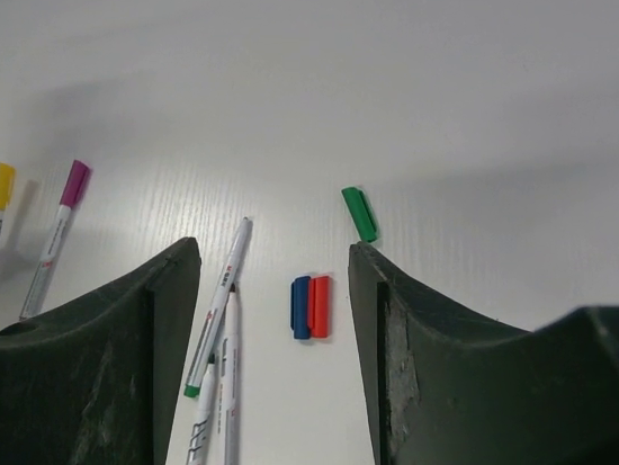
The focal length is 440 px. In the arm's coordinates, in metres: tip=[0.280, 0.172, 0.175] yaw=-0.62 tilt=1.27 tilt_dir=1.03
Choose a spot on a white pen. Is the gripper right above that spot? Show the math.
White pen: at (211, 325)
Spot straight below the gripper: (349, 307)
Gap right in the image ≈ -0.098 m
Gap up in the image ≈ -0.010 m
Image right, in the arm's axes = (cos(yaw), sin(yaw)) = (cos(-0.62), sin(-0.62)) = (0.814, -0.581)
Image up, in the arm's axes = (-sin(yaw), cos(yaw)) = (0.581, 0.814)
Move = gap right × image right + gap up × image up = -0.098 × (0.814, -0.581) + (-0.010) × (0.581, 0.814) = (-0.086, 0.049) m
Target = tip + move = (0.280, 0.172) + (-0.086, 0.049) = (0.194, 0.221) m
Length of the move = √((-0.086)² + 0.049²) = 0.099 m
Lined up (within 0.02 m)? 0.099 ≥ 0.02, so no
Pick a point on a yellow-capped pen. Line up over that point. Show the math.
Yellow-capped pen: at (3, 187)
Spot straight below the gripper: (349, 307)
Gap right in the image ≈ -0.296 m
Gap up in the image ≈ 0.110 m
Image right, in the arm's axes = (cos(yaw), sin(yaw)) = (cos(-0.62), sin(-0.62)) = (0.814, -0.581)
Image up, in the arm's axes = (-sin(yaw), cos(yaw)) = (0.581, 0.814)
Move = gap right × image right + gap up × image up = -0.296 × (0.814, -0.581) + 0.110 × (0.581, 0.814) = (-0.177, 0.262) m
Target = tip + move = (0.280, 0.172) + (-0.177, 0.262) = (0.103, 0.434) m
Length of the move = √((-0.177)² + 0.262²) = 0.316 m
Lined up already (within 0.02 m)? 0.316 ≥ 0.02, so no
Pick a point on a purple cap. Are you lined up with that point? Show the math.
Purple cap: at (78, 176)
Spot straight below the gripper: (349, 307)
Gap right in the image ≈ -0.226 m
Gap up in the image ≈ 0.115 m
Image right, in the arm's axes = (cos(yaw), sin(yaw)) = (cos(-0.62), sin(-0.62)) = (0.814, -0.581)
Image up, in the arm's axes = (-sin(yaw), cos(yaw)) = (0.581, 0.814)
Move = gap right × image right + gap up × image up = -0.226 × (0.814, -0.581) + 0.115 × (0.581, 0.814) = (-0.117, 0.225) m
Target = tip + move = (0.280, 0.172) + (-0.117, 0.225) = (0.163, 0.397) m
Length of the move = √((-0.117)² + 0.225²) = 0.254 m
Lined up (within 0.02 m)? 0.254 ≥ 0.02, so no
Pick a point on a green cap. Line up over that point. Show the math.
Green cap: at (356, 199)
Spot straight below the gripper: (349, 307)
Gap right in the image ≈ 0.009 m
Gap up in the image ≈ 0.073 m
Image right, in the arm's axes = (cos(yaw), sin(yaw)) = (cos(-0.62), sin(-0.62)) = (0.814, -0.581)
Image up, in the arm's axes = (-sin(yaw), cos(yaw)) = (0.581, 0.814)
Move = gap right × image right + gap up × image up = 0.009 × (0.814, -0.581) + 0.073 × (0.581, 0.814) = (0.050, 0.054) m
Target = tip + move = (0.280, 0.172) + (0.050, 0.054) = (0.330, 0.226) m
Length of the move = √(0.050² + 0.054²) = 0.074 m
Lined up already (within 0.02 m)? 0.074 ≥ 0.02, so no
